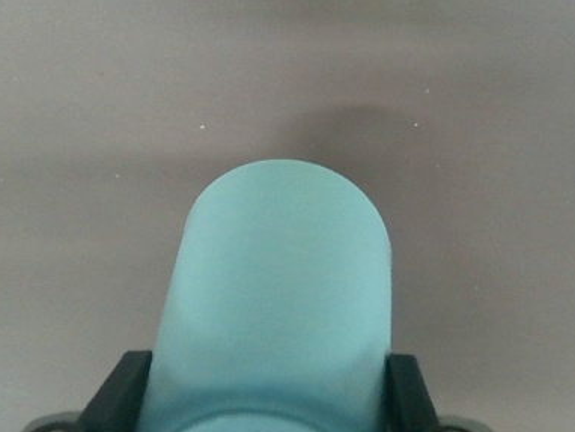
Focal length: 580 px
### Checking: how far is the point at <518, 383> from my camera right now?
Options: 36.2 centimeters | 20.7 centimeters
36.2 centimeters

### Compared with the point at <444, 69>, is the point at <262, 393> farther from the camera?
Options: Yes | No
No

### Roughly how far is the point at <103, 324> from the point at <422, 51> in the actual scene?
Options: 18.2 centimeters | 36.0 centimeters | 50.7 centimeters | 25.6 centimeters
25.6 centimeters

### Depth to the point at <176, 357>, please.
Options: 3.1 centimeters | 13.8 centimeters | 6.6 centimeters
13.8 centimeters

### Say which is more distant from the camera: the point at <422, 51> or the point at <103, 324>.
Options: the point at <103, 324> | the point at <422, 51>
the point at <103, 324>

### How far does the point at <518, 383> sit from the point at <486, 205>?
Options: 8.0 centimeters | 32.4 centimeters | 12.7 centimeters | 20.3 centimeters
12.7 centimeters

